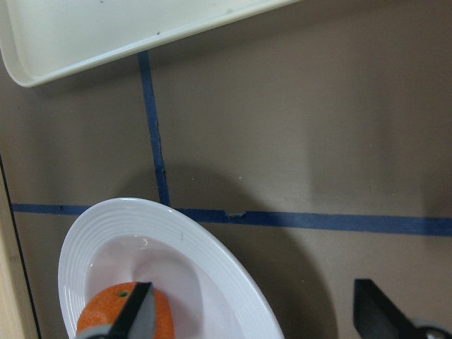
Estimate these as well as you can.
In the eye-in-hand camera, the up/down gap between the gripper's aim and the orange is 49 mm down.
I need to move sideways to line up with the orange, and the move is 99 mm left.
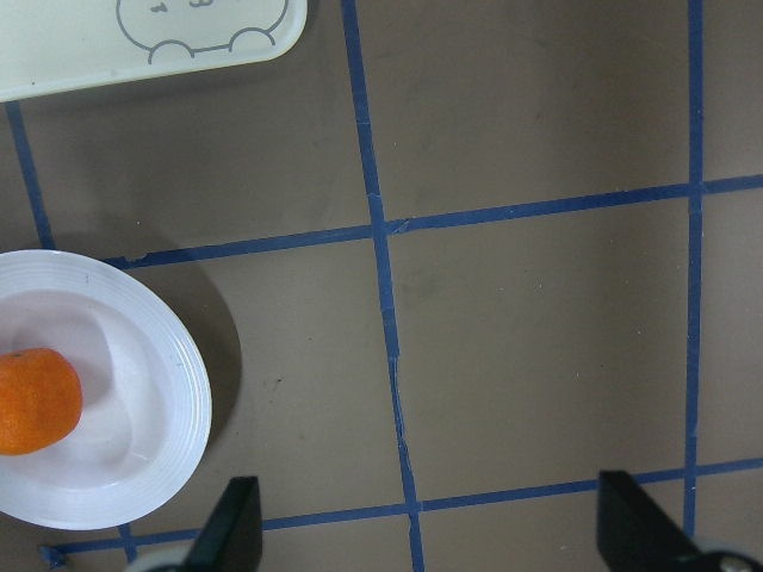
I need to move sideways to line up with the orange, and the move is 247 mm left.
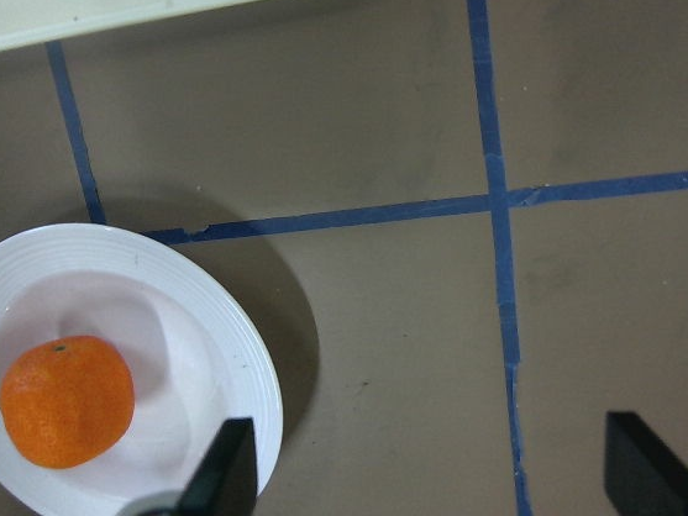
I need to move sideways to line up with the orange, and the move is 190 mm left.
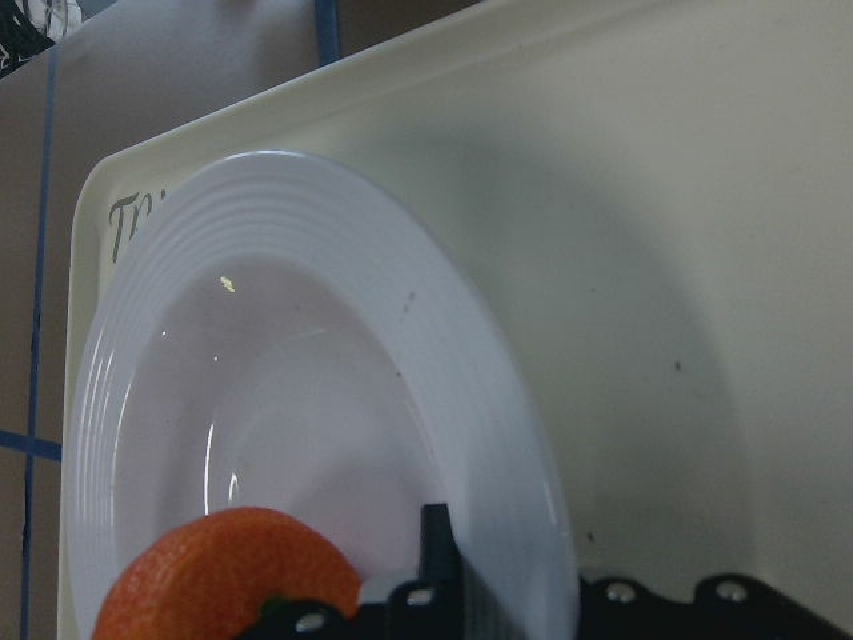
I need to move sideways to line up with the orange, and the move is 67 mm left.
